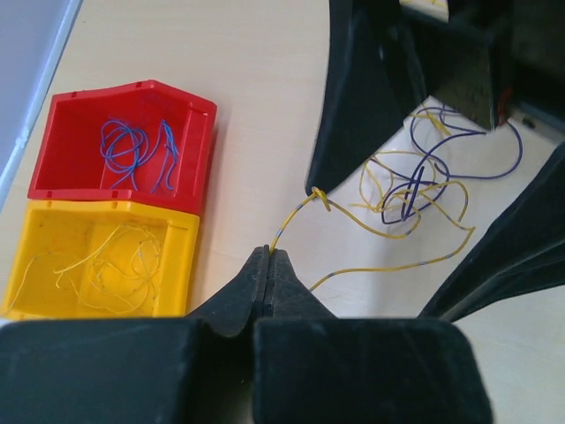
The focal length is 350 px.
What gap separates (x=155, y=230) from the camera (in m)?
0.383

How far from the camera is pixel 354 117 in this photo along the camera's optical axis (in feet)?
0.507

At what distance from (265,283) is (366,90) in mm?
97

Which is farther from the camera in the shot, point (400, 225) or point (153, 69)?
point (153, 69)

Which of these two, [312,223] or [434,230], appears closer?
[434,230]

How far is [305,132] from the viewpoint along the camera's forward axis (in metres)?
0.351

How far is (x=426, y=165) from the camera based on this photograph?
30.4 cm

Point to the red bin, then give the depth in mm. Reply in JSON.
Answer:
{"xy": [199, 150], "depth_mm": 352}

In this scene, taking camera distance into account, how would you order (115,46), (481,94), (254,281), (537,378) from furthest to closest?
(115,46)
(537,378)
(481,94)
(254,281)

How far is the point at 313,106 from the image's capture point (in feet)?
1.161

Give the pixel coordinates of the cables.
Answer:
(415, 190)

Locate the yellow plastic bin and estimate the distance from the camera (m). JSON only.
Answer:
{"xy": [181, 265], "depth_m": 0.328}

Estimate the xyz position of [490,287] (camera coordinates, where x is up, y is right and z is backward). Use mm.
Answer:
(-25, 73, -122)

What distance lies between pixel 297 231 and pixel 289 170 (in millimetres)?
63

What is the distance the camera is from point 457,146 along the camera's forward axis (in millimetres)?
299

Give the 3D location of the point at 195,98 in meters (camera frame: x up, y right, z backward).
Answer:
(0.121, -0.091, -0.351)

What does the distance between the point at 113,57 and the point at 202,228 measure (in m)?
0.294

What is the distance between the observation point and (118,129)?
418 mm

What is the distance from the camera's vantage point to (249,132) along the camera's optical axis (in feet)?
1.226

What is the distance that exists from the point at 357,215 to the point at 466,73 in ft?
0.626
